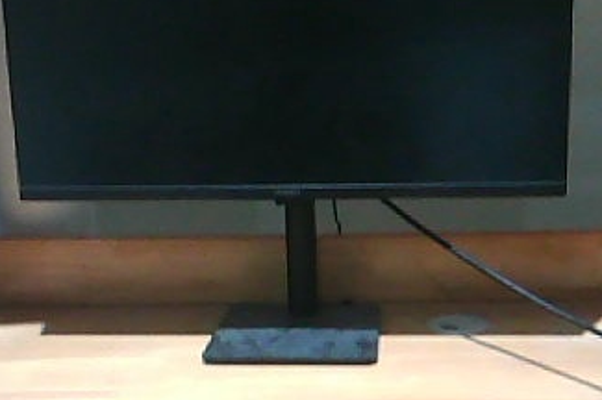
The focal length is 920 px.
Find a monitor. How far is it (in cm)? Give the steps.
Pixel: (280, 28)
Edges: (12, 116), (569, 116)
Size in the image = 569 - 12 = 557 px
Physical size ≈ 52.8 cm
Depth = focal length × physical size / size in the image = 920 × 52.8 / 557 = 87.2 cm
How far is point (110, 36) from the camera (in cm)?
86.4
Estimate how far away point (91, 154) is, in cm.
89.3
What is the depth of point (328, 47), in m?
0.86
